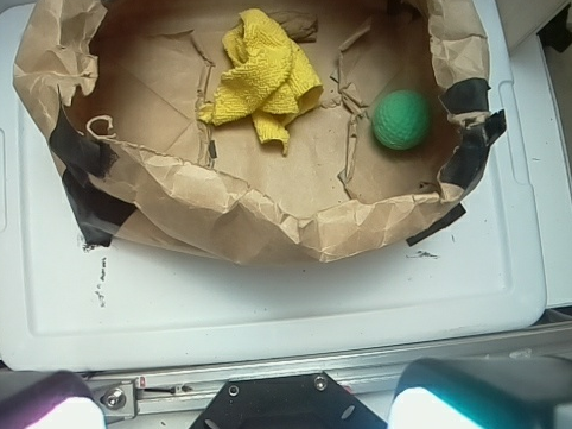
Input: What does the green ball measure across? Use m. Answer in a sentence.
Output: The real width of the green ball is roughly 0.040 m.
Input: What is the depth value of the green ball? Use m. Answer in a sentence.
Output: The z-distance from the camera to the green ball is 0.263 m.
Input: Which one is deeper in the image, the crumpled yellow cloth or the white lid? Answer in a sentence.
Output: Of the white lid and the crumpled yellow cloth, the one farther from the camera is the white lid.
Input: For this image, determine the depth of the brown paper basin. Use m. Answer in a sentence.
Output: The brown paper basin appears at a camera distance of 0.180 m.
